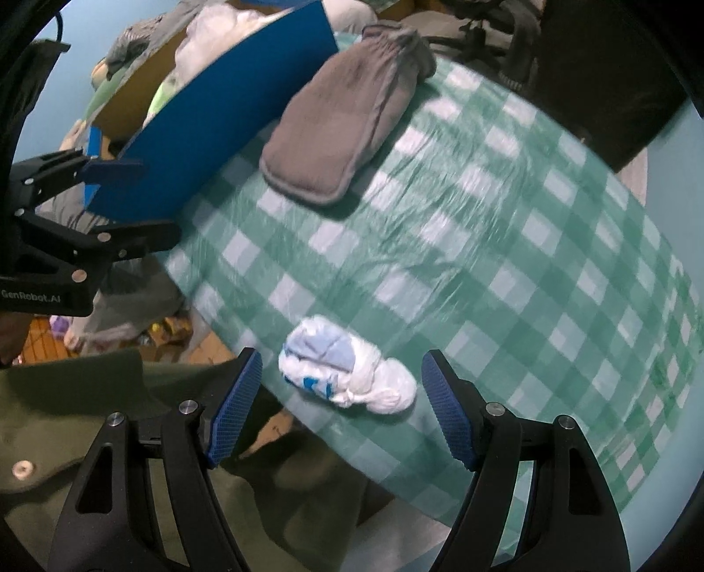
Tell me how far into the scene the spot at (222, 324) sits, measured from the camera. Estimated at 22.4 cm.
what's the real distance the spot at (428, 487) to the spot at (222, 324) Roughly 22.2 cm in a straight line.
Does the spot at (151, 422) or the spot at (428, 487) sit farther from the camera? The spot at (428, 487), by depth.
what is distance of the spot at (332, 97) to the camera 19.4 cm from the camera.
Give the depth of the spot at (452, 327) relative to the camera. 18.1 cm from the camera.
